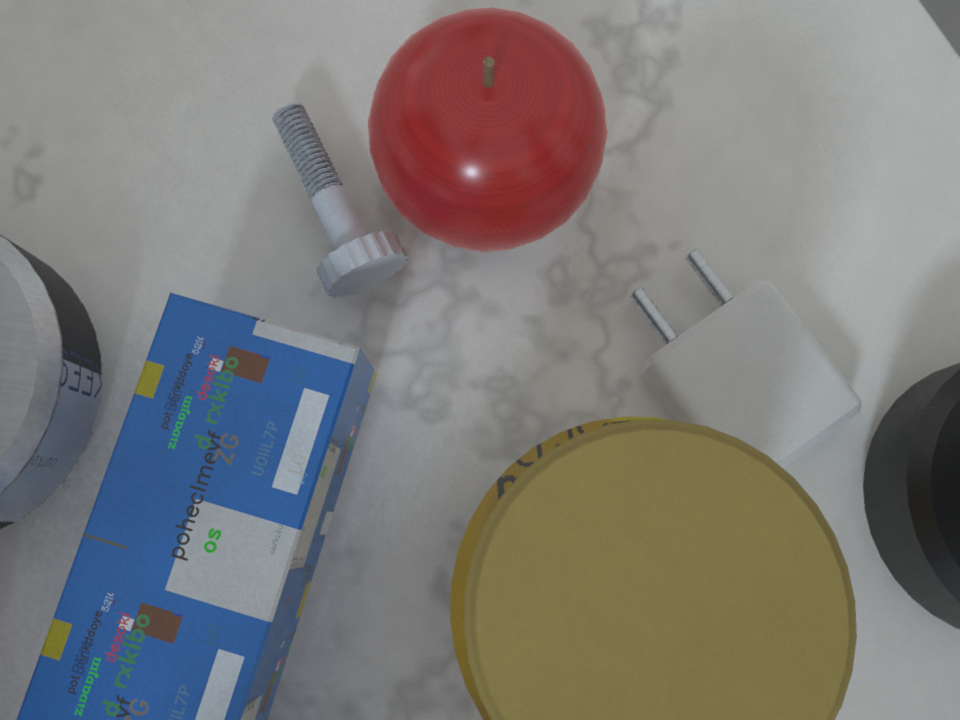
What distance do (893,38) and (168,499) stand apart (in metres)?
0.24

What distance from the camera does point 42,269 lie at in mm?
252

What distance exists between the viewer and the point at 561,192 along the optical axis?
0.24 meters

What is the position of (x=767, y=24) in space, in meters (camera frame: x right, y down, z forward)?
(0.085, -0.100, 0.289)

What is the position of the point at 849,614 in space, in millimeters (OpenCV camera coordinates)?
(57, 39, 149)

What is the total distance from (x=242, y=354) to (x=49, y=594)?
3.60 inches

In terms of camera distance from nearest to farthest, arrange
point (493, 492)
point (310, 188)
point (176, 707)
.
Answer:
point (493, 492) < point (176, 707) < point (310, 188)

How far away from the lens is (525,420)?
0.27 meters

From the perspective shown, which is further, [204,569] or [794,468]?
[794,468]

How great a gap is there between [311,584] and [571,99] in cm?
14.2

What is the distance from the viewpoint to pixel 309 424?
0.23 m

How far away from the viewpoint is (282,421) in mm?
227

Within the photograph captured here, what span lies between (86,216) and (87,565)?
0.351 feet

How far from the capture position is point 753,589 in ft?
0.49

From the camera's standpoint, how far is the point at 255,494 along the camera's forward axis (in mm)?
224

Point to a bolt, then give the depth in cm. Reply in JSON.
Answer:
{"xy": [337, 213], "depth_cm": 26.1}

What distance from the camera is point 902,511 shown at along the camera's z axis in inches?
9.31

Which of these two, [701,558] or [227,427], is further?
[227,427]
